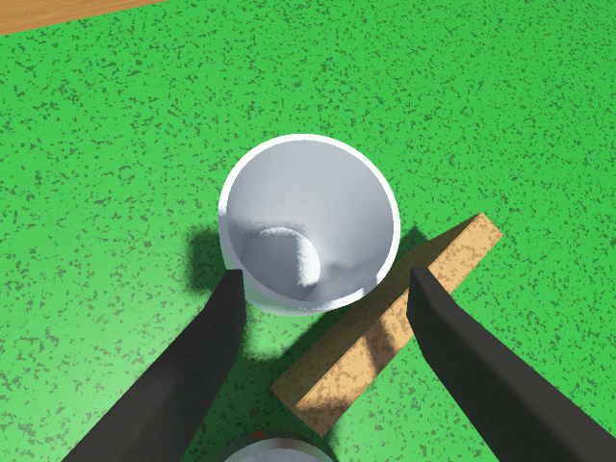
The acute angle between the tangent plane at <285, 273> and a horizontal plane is 0°.
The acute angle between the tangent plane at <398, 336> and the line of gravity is 90°.
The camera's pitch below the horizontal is 69°.
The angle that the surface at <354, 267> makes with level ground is 86°.
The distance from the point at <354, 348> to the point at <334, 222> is 86 millimetres.
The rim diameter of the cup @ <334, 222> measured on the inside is 71 millimetres.
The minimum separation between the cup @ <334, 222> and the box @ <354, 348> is 13 millimetres.
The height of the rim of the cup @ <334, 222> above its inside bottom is 100 millimetres.
